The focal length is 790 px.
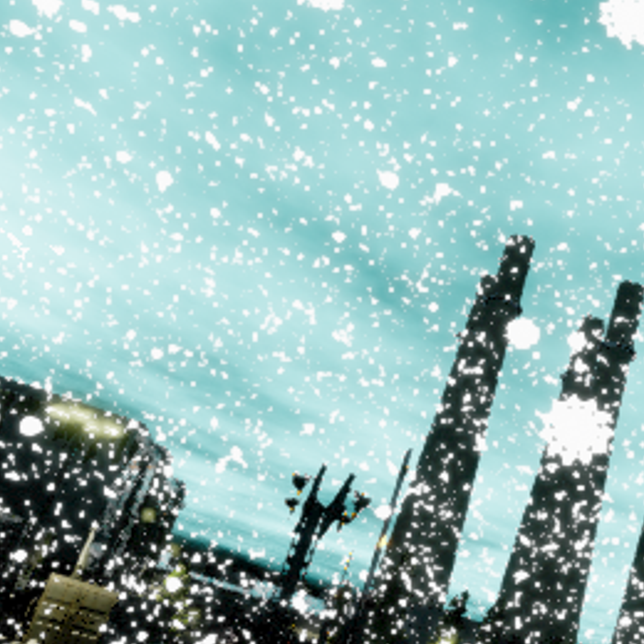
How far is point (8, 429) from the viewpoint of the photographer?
202 ft

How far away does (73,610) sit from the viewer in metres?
31.1

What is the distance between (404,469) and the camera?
11775 mm

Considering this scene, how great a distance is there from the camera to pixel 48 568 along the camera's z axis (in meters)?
58.3

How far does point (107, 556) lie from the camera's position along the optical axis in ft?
223

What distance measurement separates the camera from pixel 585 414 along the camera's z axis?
1899 mm

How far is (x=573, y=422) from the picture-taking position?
1898 mm

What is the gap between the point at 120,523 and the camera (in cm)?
6887
